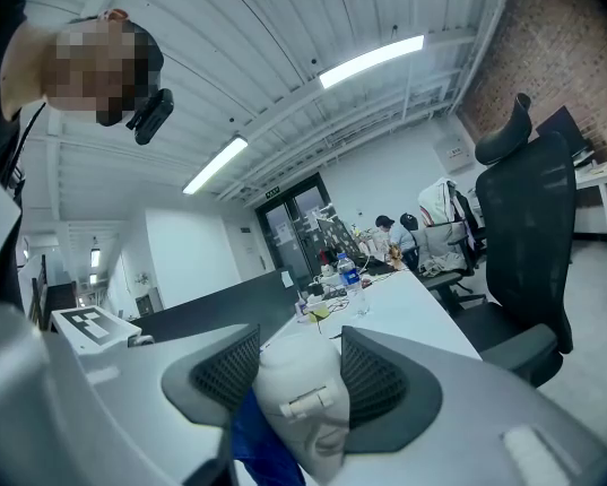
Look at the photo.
- Give me the range from the camera to the spot at pixel 239,198. Reply in plain English.
- By my estimate, the spot at pixel 239,198 is 3.8m from the camera.
- Can you tell how far the spot at pixel 157,150 is from the camera? Reply in plain English.
- The spot at pixel 157,150 is at a depth of 1.6m.
- Figure out whether the spot at pixel 373,272 or the spot at pixel 341,323 is nearer the camera. Reply in plain English.
- Of the spot at pixel 341,323 and the spot at pixel 373,272, the lower depth value goes to the spot at pixel 341,323.
- whether the spot at pixel 369,113 is farther from the viewer than the spot at pixel 150,331
- Yes.
- Please tell me the depth of the spot at pixel 329,153 as seen from the camera. Reply in plain English.
- The distance between the lens and the spot at pixel 329,153 is 2.9m.
- Based on this photo, what's the distance between the spot at pixel 373,272 and the spot at pixel 329,153? Reply in plain English.
- Measured in 3D, the distance from the spot at pixel 373,272 to the spot at pixel 329,153 is 2.7m.
